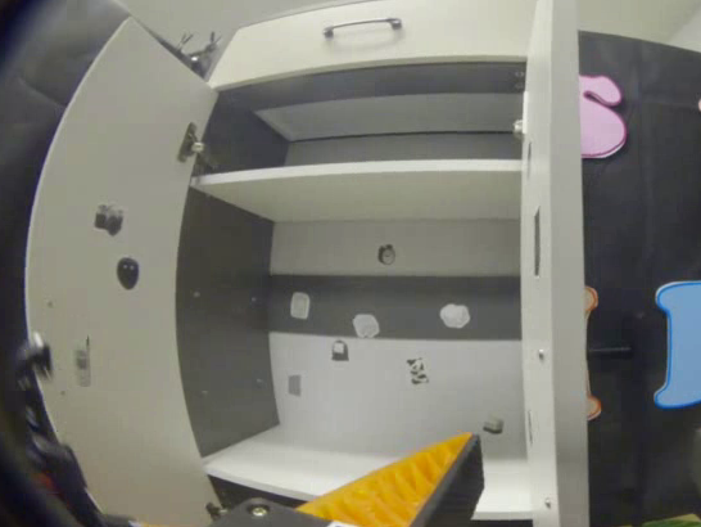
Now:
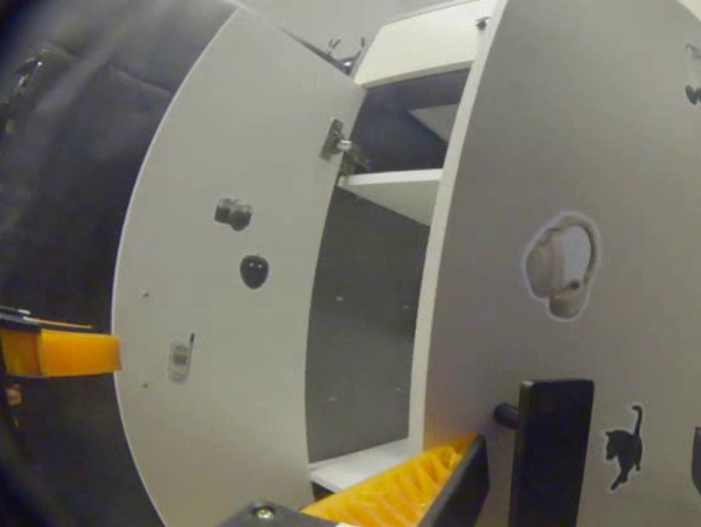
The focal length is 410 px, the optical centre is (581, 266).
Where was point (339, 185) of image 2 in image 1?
[192, 186]
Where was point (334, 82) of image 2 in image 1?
[191, 86]
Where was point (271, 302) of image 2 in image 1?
[144, 302]
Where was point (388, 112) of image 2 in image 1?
[235, 113]
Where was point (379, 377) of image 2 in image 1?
[239, 370]
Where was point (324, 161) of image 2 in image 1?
[180, 163]
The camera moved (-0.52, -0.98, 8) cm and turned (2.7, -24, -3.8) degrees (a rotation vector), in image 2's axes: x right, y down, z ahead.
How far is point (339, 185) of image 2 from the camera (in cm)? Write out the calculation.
Same point in image 1: (192, 186)
Lens distortion: too large to triangulate
Estimated depth: about 45.7 cm
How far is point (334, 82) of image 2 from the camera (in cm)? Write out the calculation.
Same point in image 1: (191, 86)
Lens distortion: too large to triangulate
Estimated depth: about 40.4 cm
